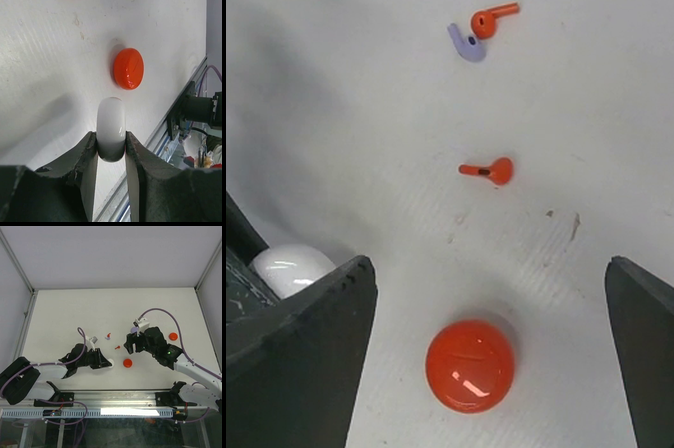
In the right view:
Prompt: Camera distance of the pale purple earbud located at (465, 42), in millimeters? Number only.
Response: 303

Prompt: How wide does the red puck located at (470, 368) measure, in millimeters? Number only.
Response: 48

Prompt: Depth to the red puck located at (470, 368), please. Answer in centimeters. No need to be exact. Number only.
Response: 26

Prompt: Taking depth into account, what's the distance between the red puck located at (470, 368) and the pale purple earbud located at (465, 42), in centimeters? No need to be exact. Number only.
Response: 19

